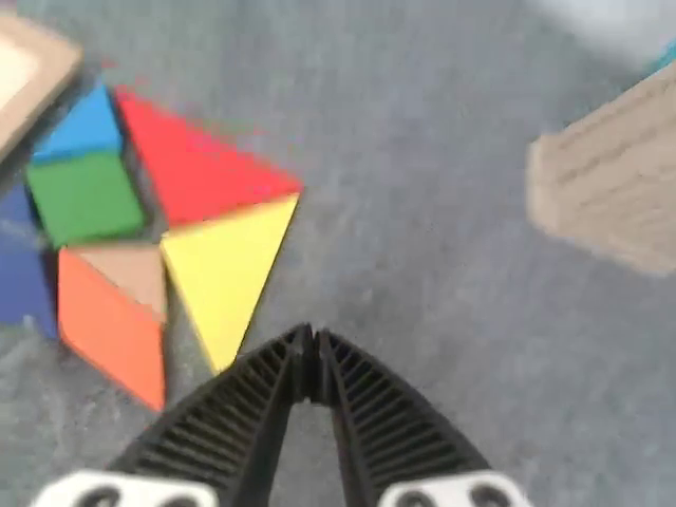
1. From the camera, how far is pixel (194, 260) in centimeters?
21.4 cm
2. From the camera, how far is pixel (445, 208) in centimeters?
27.9 cm
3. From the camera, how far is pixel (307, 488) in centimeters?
21.3 cm
